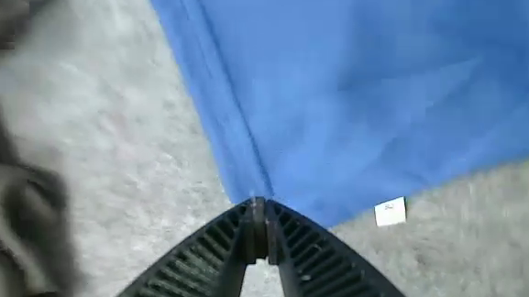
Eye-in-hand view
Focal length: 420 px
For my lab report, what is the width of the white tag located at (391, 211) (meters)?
0.015 meters
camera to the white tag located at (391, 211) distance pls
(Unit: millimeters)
193 millimeters
